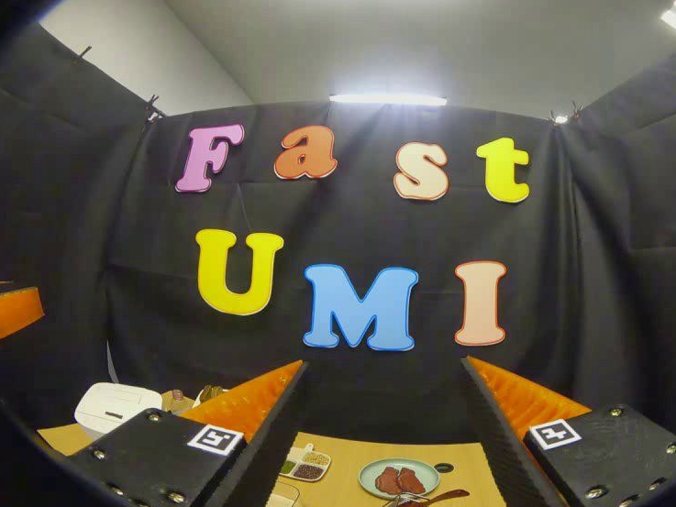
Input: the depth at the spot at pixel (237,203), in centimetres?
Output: It's 98.2 cm away.
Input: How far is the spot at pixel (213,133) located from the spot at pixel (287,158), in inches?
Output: Estimated: 15.0 in.
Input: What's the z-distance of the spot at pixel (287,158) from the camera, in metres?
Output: Looks like 0.983 m.
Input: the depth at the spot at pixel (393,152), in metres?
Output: Around 0.964 m.
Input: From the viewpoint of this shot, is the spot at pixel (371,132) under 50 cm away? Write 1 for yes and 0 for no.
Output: 0
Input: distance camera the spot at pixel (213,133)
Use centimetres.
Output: Roughly 103.6 cm.
